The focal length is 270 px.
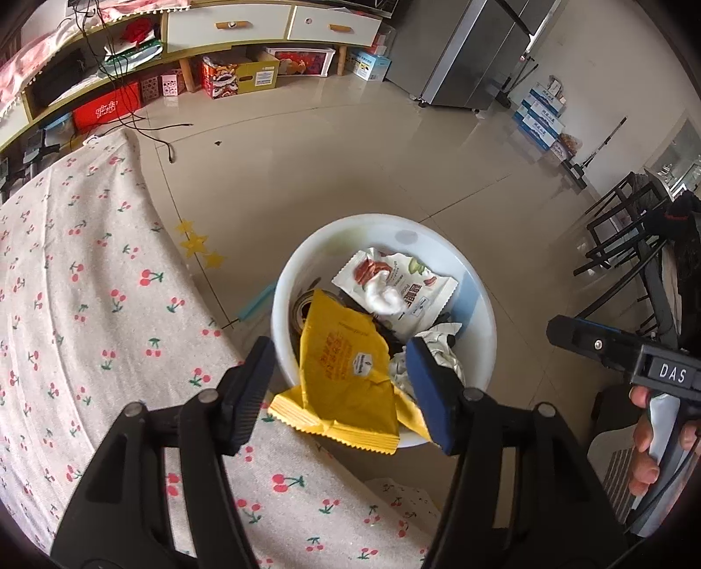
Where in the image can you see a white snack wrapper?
(397, 285)

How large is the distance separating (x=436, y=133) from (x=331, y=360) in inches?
48.10

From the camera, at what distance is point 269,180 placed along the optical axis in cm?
63.8

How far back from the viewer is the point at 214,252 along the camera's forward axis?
1.667ft

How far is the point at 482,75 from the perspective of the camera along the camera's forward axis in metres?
1.095

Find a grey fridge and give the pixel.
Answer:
(465, 51)

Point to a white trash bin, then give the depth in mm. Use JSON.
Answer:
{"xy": [475, 303], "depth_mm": 227}

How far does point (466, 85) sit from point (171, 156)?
1.502 m

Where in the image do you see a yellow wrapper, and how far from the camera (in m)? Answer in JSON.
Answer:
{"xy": [346, 371], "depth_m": 0.167}

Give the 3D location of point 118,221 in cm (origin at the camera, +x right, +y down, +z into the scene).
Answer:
(-17.4, -4.2, 15.6)

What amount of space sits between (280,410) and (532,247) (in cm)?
109.2

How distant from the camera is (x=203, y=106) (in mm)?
739

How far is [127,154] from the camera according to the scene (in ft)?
0.617

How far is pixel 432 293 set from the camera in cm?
25.2

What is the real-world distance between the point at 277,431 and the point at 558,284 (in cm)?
114.9

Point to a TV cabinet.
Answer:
(228, 31)

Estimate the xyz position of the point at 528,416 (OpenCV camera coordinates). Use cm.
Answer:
(6.1, 4.6, 6.2)

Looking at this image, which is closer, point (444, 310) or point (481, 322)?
point (481, 322)

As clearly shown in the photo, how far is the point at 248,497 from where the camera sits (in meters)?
0.104

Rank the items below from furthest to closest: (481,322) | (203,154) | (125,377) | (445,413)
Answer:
(203,154) > (481,322) > (125,377) > (445,413)

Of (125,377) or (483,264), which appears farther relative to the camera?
(483,264)

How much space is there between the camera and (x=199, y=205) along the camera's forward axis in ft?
1.803
